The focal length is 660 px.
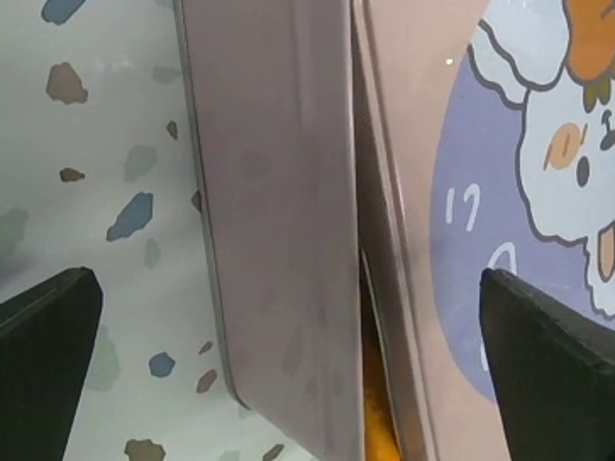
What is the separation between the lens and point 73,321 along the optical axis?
0.441ft

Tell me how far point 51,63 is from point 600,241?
17.0 cm

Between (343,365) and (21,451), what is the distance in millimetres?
77

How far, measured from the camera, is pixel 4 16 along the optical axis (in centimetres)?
13.6

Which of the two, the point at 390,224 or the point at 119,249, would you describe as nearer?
the point at 390,224

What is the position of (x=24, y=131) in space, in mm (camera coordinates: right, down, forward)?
(-64, -22, 148)

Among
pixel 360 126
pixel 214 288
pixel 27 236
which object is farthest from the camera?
pixel 214 288

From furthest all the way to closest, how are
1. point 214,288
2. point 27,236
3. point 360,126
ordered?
1. point 214,288
2. point 27,236
3. point 360,126

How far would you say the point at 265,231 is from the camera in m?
0.171

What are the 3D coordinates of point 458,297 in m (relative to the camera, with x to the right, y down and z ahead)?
(0.038, 0.017, 0.167)

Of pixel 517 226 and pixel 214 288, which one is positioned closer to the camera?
pixel 517 226

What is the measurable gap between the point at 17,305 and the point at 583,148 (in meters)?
0.157

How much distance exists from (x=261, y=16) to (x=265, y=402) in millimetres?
117

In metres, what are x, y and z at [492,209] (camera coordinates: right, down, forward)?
(0.047, -0.006, 0.168)

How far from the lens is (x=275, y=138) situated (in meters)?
0.153

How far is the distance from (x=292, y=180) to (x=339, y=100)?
28 mm

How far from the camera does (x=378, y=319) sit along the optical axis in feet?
0.528

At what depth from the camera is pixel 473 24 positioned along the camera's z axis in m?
0.143

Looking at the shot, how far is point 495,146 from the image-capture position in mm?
162

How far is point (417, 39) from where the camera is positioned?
0.434ft

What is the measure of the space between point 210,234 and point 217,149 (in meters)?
0.031

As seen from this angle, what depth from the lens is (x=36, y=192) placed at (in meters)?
0.155

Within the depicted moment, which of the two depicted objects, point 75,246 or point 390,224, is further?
point 75,246
